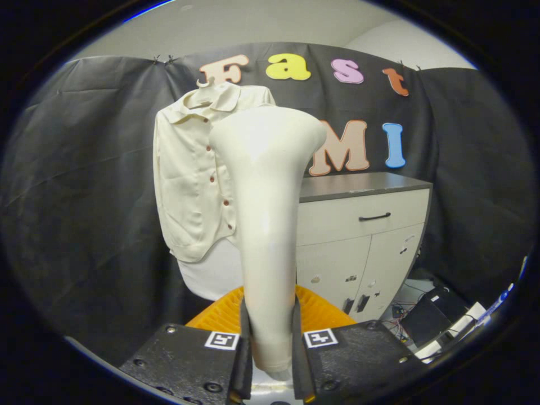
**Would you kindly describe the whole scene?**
A gripper holds a smooth white object with a flared top in front of a cream garment with brown buttons. Behind them are a pale cabinet with a dark top and a black curtain carrying colourful letters. Some dark equipment and cables sit at the lower right.

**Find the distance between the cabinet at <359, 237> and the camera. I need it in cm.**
49.9 cm.

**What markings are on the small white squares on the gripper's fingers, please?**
Black-and-white fiducial-style patterns

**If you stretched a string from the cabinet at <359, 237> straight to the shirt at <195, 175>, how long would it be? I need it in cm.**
52.4 cm.

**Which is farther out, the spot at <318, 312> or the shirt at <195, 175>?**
The shirt.

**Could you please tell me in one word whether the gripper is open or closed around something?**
Closed

